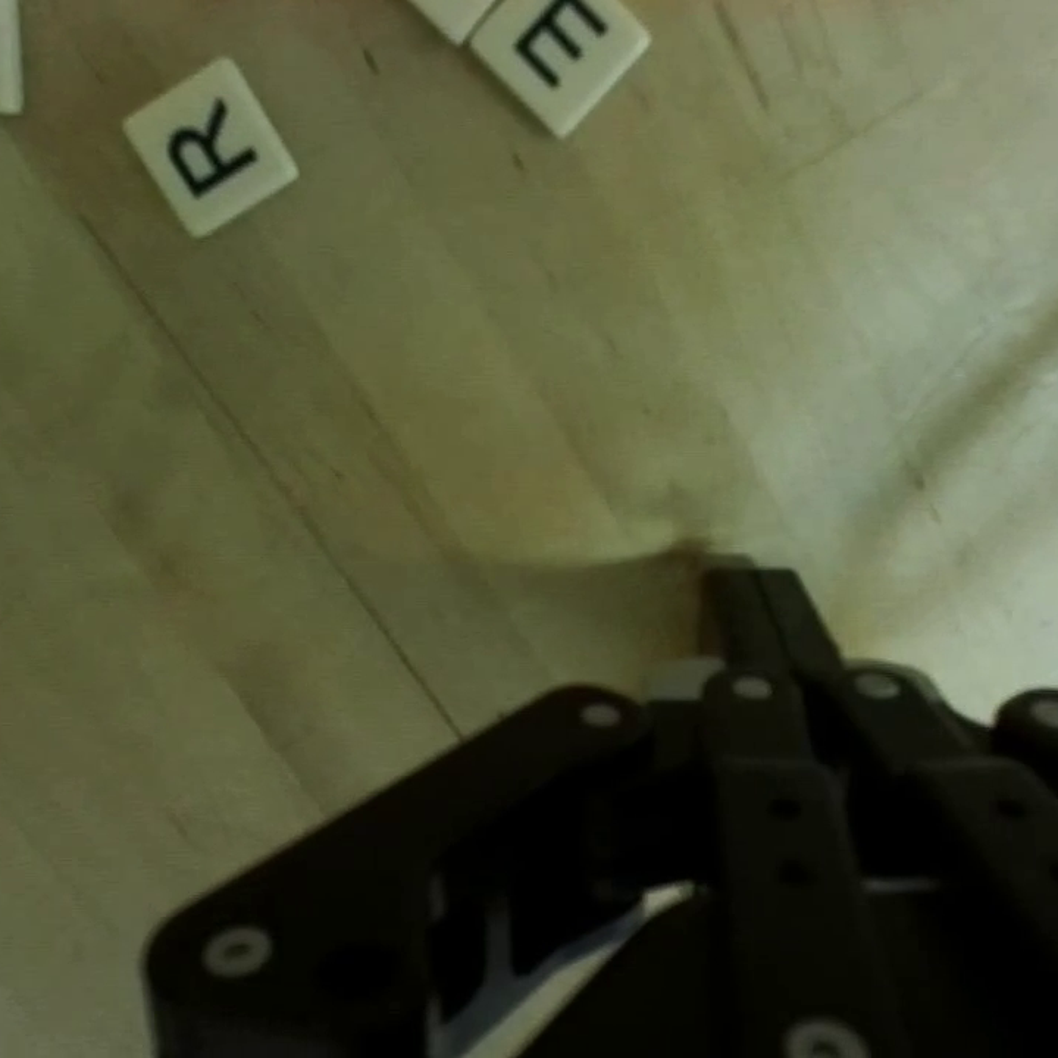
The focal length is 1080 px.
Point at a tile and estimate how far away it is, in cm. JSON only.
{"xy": [206, 141], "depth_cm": 15.4}
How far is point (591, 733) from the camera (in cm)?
11.6
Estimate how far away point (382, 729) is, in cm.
18.2
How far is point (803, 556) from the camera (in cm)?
17.4
